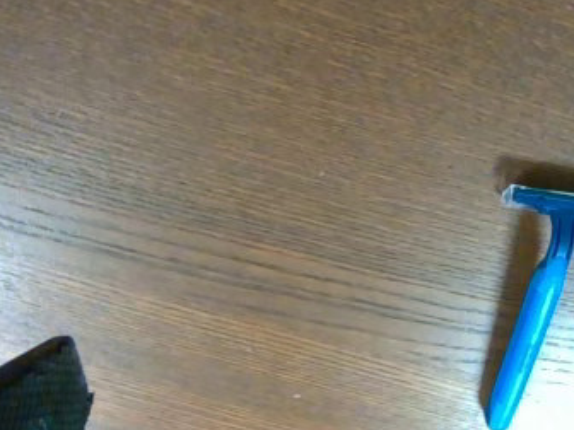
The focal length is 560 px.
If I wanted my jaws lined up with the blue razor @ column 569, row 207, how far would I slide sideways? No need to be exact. Estimate: 3 in to the right.
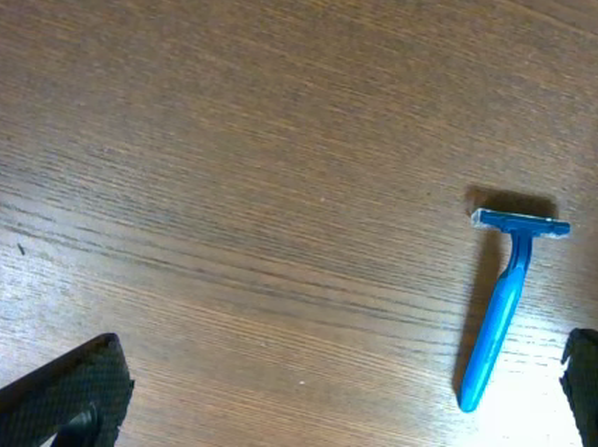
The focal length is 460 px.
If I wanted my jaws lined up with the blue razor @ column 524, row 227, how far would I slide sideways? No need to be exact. Estimate: 3 in to the right.
